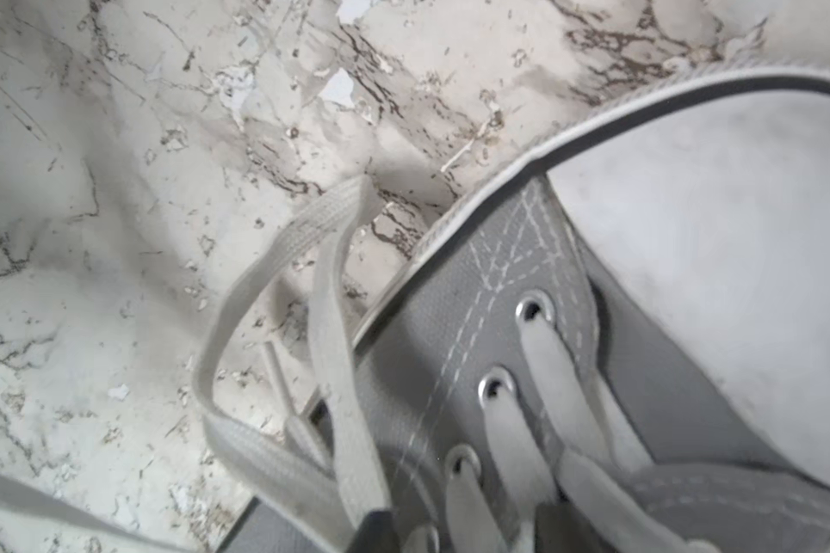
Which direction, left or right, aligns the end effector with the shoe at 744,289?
Right

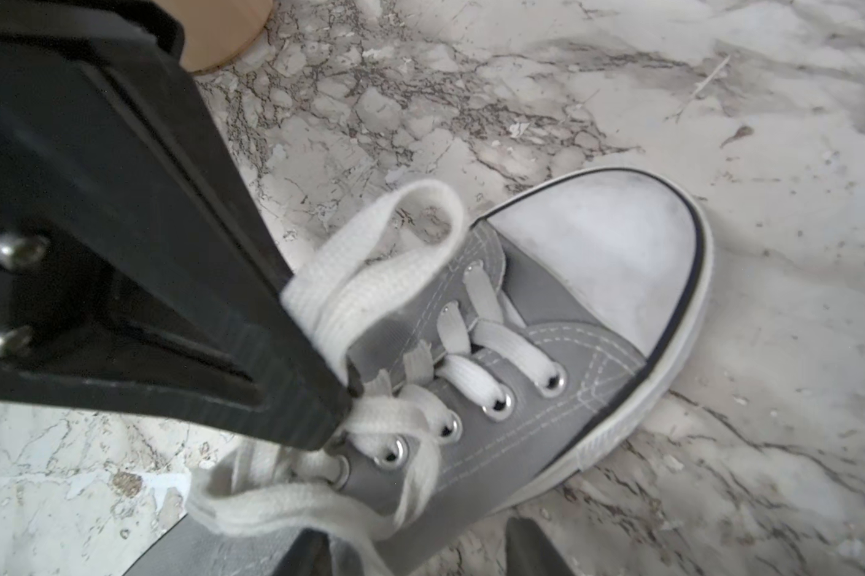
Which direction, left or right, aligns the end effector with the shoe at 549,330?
Right

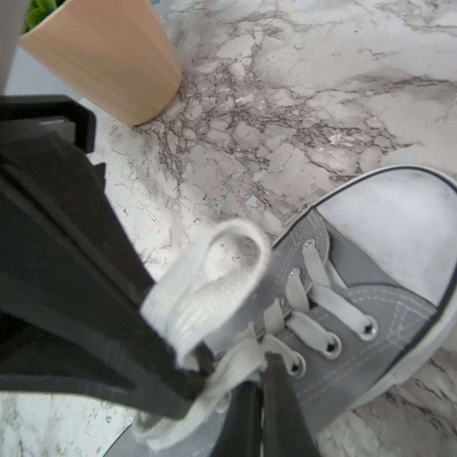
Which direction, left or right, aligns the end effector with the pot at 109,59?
Left

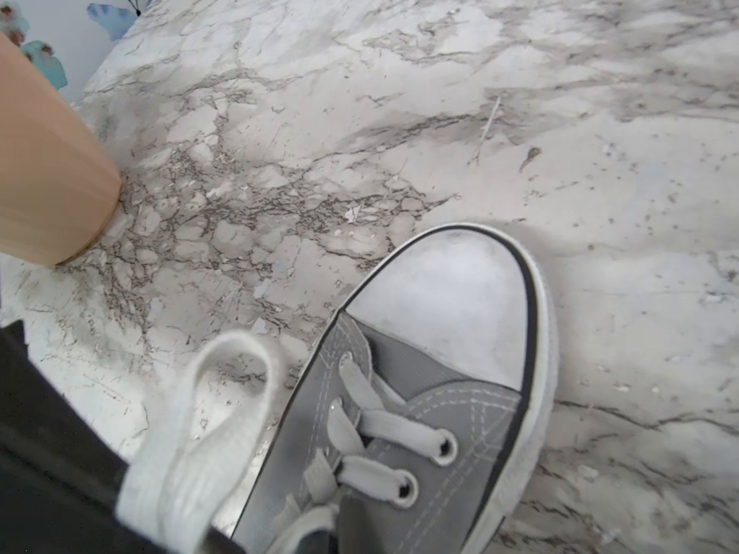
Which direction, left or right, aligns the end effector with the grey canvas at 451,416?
Right

